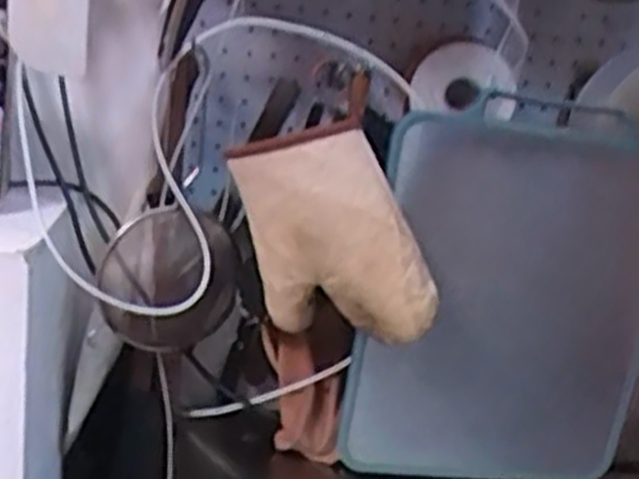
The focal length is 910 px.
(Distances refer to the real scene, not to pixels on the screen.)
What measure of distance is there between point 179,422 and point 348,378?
0.20m

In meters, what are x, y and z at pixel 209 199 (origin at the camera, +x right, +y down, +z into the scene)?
(-0.120, -0.044, 1.000)

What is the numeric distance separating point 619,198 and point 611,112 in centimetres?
8.4

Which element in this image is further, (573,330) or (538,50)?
(538,50)

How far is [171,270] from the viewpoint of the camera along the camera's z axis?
89.2cm

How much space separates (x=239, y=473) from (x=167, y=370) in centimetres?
13.1

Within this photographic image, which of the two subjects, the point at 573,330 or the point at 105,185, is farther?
the point at 105,185

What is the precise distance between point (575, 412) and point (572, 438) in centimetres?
3.0

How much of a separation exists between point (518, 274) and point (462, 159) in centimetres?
12.2

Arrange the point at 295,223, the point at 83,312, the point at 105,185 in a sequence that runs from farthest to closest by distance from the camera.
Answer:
1. the point at 105,185
2. the point at 83,312
3. the point at 295,223

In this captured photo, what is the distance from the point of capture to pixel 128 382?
3.114 feet

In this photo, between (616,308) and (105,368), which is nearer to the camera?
(616,308)

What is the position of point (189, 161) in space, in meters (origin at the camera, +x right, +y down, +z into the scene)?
(-0.133, -0.080, 0.935)

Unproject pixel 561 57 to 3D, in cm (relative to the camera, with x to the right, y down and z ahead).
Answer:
(27.0, -20.2, 101.0)

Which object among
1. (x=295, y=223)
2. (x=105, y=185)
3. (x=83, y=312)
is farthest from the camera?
(x=105, y=185)

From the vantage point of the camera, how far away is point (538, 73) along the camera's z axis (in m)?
1.03

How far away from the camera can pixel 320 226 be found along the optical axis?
0.79m

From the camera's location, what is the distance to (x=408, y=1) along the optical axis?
1024 mm

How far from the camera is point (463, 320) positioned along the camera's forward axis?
0.89m

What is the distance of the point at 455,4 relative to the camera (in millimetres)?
1027

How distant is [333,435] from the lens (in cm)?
90.1

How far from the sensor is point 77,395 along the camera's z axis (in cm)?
94.1

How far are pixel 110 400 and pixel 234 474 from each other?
0.15m
